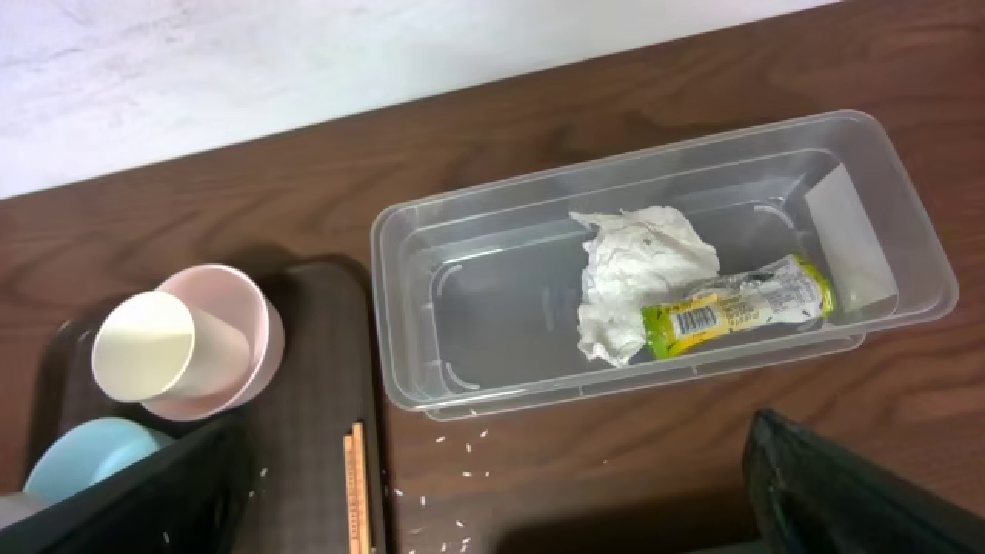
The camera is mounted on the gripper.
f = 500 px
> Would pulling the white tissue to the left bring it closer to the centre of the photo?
yes
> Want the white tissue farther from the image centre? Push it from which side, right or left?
left
